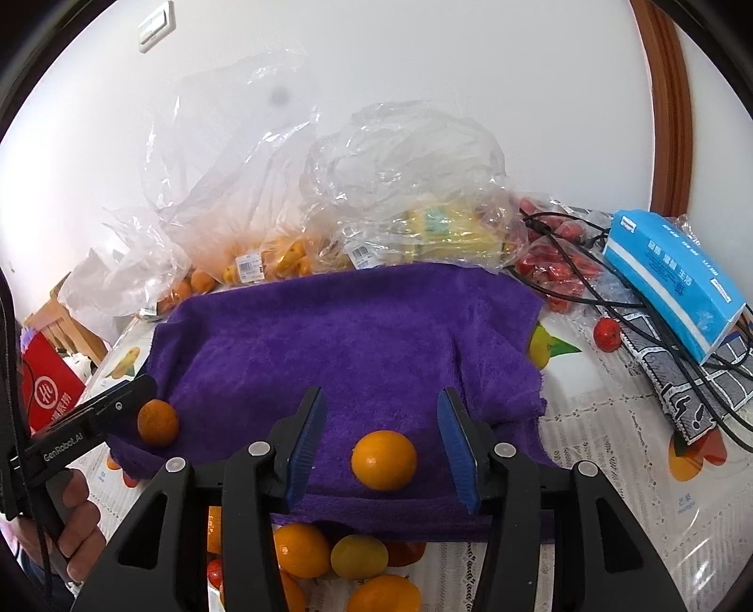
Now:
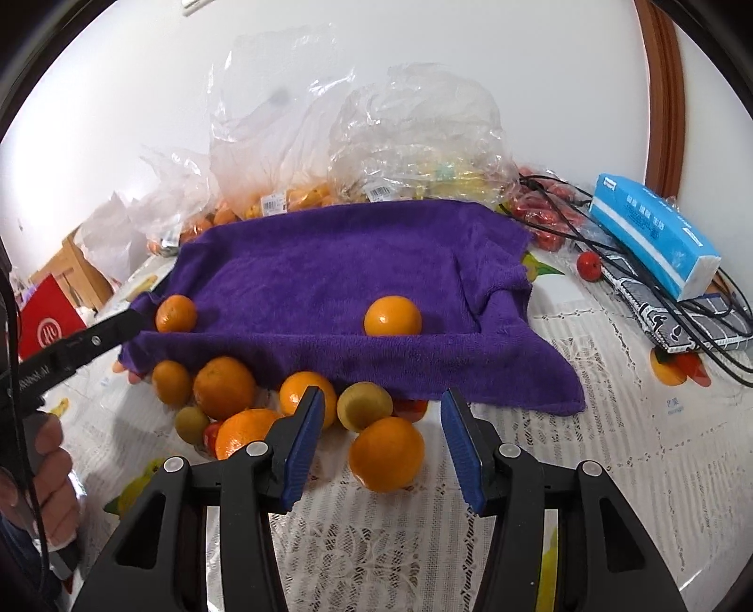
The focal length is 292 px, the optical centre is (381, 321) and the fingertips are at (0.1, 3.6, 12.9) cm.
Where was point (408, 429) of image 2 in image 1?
[403, 584]
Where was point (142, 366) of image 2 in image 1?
[132, 475]
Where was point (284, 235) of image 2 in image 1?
[261, 309]
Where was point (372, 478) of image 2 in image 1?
out of view
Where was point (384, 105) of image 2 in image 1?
[359, 148]
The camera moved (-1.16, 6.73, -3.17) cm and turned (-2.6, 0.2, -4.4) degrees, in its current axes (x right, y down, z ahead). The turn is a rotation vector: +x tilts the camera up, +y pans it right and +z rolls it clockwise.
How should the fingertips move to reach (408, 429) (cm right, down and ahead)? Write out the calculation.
Match in image 1: (403, 584)
Lens distortion: too large to triangulate
Depth ≈ 12.3 cm
Right of the camera ≈ 1.2 cm
Down from the camera ≈ 4.8 cm
Offset = (right, down, depth) − fingertips = (1.2, 4.8, 12.3) − (0.1, 3.6, 12.9) = (1.1, 1.2, -0.6) cm
Would the fingertips close on that exact spot? yes
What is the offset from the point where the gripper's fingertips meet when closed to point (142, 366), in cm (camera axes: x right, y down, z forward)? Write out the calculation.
Match in image 1: (132, 475)
Lens distortion: too large to triangulate
Depth ≈ 18.8 cm
Right of the camera ≈ -20.9 cm
Down from the camera ≈ 4.0 cm
Offset = (right, down, depth) − fingertips = (-20.9, 4.0, 18.8) − (0.1, 3.6, 12.9) = (-21.0, 0.4, 5.9) cm
Would the fingertips close on that exact spot? no
